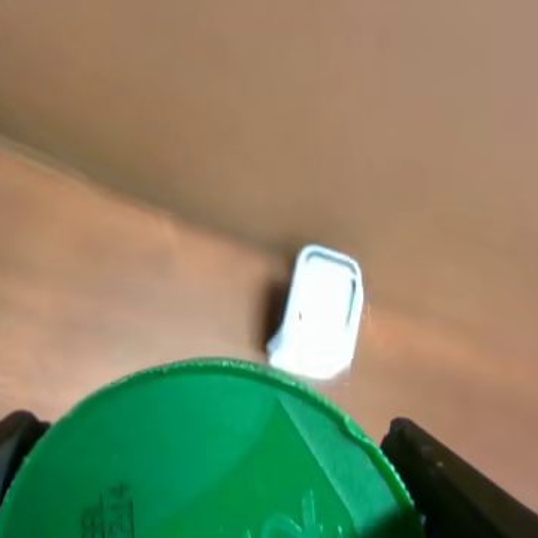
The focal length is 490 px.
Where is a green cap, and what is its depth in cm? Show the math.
Location: (203, 453)
Edge pixels: (33, 448), (378, 448)
Span in the image = 378 - 33 = 345 px
Actual span ~ 5.3 cm
Distance from the camera = focal length * actual span / span in the image = 490 * 5.3 / 345 = 7.5 cm
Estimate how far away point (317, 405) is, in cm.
7.5
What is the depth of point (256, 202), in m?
0.618
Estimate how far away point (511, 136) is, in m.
0.453
